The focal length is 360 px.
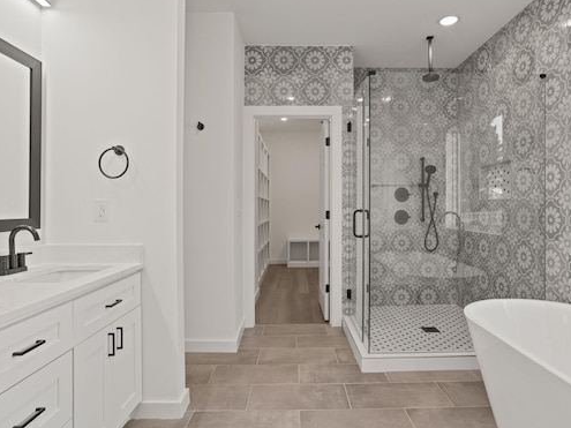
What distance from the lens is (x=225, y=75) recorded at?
2.93m

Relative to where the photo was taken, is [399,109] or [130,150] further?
[399,109]

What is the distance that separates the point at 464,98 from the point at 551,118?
717 mm

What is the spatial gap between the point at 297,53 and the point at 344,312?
2.53 m

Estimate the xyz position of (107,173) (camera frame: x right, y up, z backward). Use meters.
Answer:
(-0.97, 0.22, -2.05)

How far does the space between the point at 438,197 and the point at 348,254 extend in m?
1.03

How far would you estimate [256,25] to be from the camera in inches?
122

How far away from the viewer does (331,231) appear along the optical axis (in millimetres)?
3506

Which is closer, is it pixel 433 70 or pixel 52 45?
pixel 52 45

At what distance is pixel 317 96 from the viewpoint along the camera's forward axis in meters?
3.45

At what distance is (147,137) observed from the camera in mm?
2034

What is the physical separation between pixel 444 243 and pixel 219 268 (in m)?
1.88

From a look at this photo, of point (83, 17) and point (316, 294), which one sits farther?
point (316, 294)

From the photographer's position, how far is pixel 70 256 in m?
2.03

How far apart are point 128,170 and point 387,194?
185 cm

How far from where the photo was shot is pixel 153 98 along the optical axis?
2.03 m

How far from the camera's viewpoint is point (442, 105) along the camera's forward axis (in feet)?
9.21

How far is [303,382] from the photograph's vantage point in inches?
94.1

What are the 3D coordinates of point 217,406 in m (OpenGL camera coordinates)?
(-0.39, -1.13, -2.14)

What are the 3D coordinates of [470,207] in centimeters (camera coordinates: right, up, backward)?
(151, 6, -285)

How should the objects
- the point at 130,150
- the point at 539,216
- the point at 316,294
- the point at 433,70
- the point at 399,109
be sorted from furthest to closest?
1. the point at 316,294
2. the point at 433,70
3. the point at 399,109
4. the point at 539,216
5. the point at 130,150

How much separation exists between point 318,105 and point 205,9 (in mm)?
1234

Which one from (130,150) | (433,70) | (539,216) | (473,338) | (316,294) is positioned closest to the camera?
(473,338)
